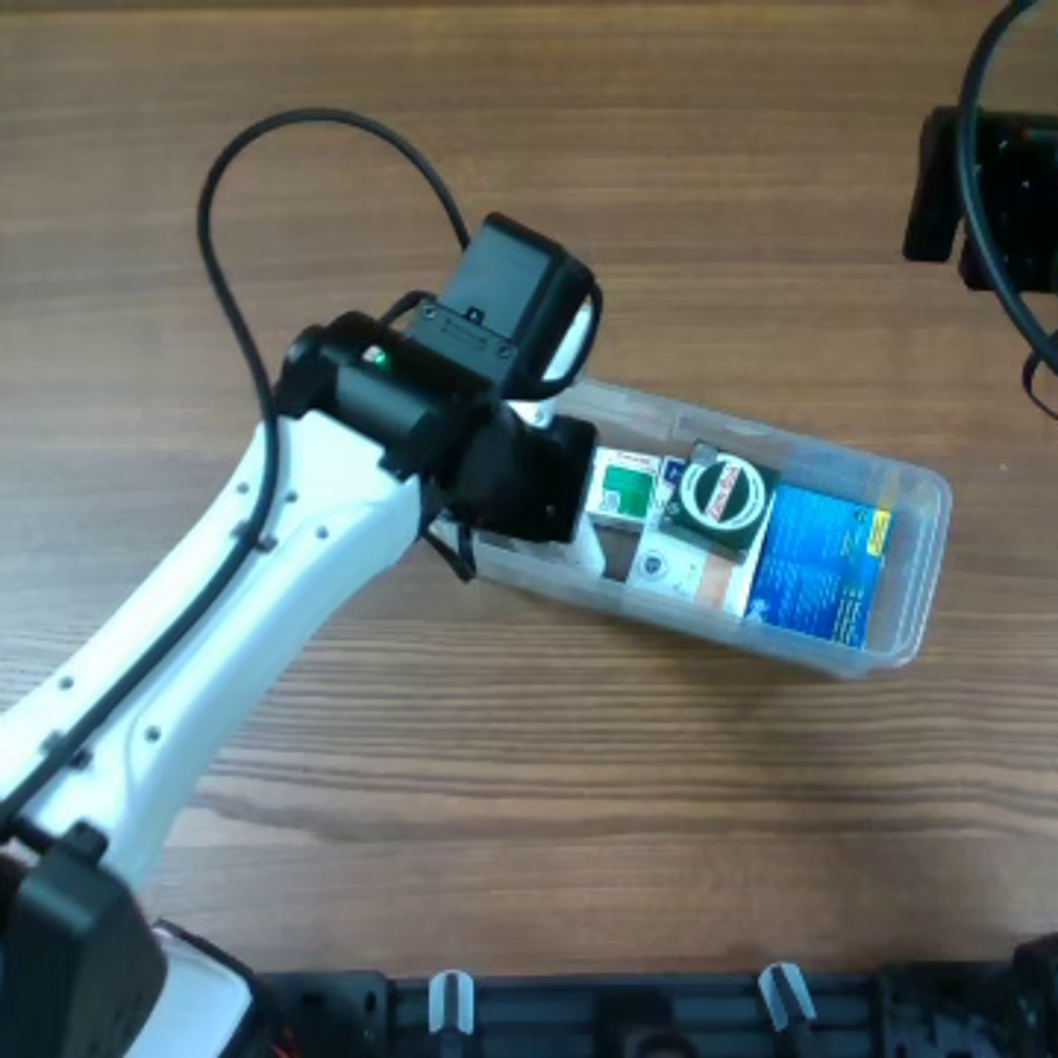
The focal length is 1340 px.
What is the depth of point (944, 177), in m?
0.556
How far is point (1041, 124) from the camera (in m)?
0.539
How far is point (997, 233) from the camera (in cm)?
54.9
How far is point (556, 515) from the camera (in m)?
0.681
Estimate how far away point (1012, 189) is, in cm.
53.8
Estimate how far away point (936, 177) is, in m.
0.556
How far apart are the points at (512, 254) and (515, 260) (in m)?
0.003
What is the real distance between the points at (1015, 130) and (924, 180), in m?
0.041
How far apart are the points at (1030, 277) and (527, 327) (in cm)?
21.3
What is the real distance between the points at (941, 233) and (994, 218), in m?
0.035
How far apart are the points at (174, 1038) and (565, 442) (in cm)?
33.8
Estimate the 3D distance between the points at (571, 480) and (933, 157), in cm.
23.6
